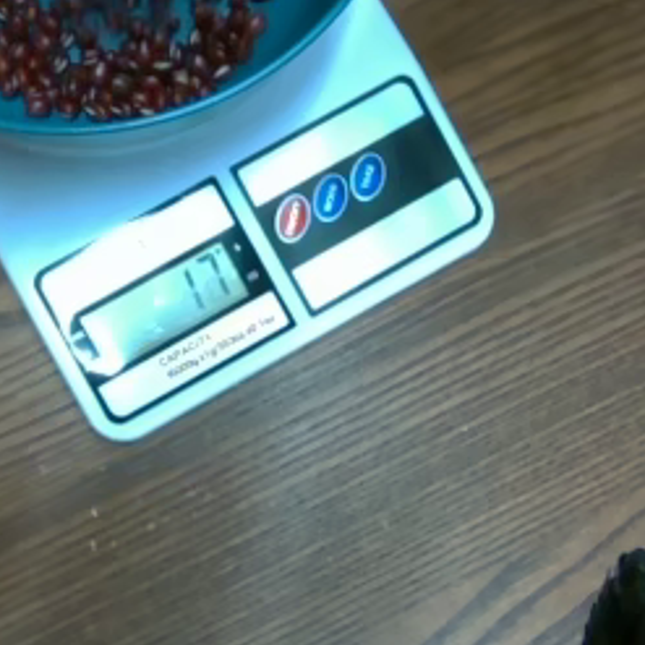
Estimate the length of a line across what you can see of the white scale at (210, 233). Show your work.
True size ≈ 15.1 cm
Edges: (13, 286), (418, 68)
Apparent size = √((418 − 13)² + (286 − 68)²) = 460 px
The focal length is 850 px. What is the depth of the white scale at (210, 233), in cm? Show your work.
Depth = focal length × true size / apparent size = 850 × 15.1 / 460 = 27.9 cm
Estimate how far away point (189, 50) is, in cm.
25.9
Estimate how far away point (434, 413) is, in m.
0.289
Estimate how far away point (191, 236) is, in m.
0.276
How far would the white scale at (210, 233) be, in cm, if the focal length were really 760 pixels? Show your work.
Depth = focal length × true size / apparent size = 760 × 15.1 / 460 = 24.9 cm
